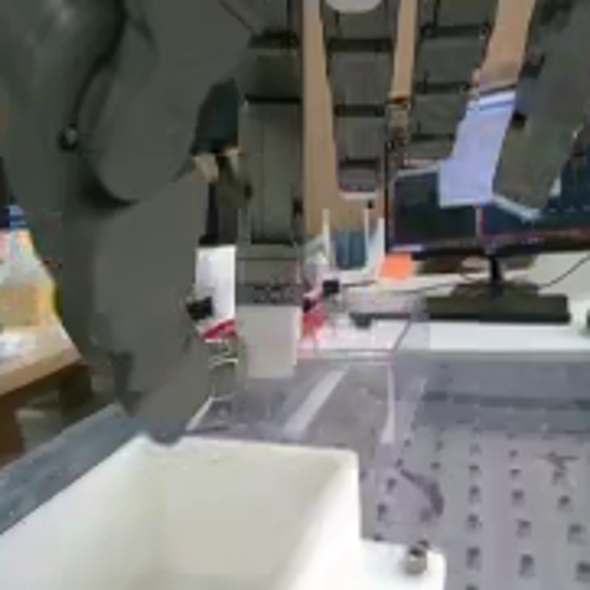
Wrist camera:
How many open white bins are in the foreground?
Just one

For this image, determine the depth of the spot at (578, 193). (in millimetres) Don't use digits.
Nine hundred forty-nine millimetres

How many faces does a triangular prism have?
Five faces

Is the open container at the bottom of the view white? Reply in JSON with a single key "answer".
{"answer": "yes"}

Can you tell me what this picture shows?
A blurry view of a workspace with dark grey robot parts above a white open bin, a surface dotted with holes, and a computer screen on a white table behind.

